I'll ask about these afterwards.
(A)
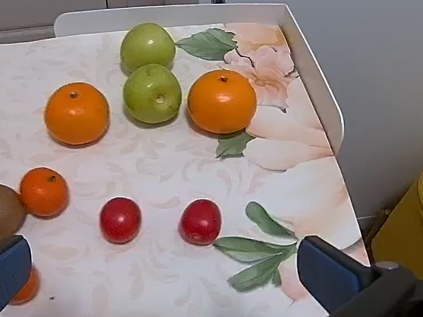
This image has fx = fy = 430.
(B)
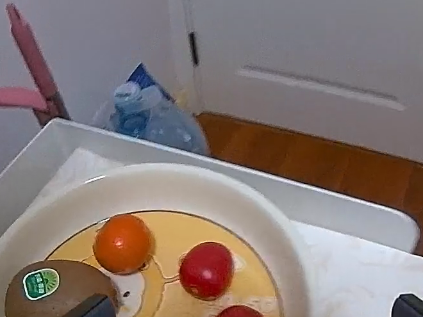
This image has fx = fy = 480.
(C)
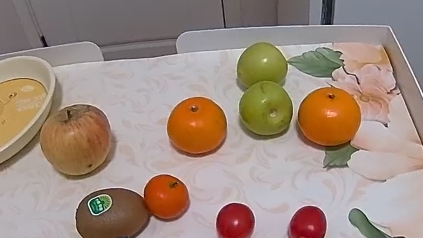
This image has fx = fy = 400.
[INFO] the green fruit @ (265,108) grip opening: 5.3 centimeters.
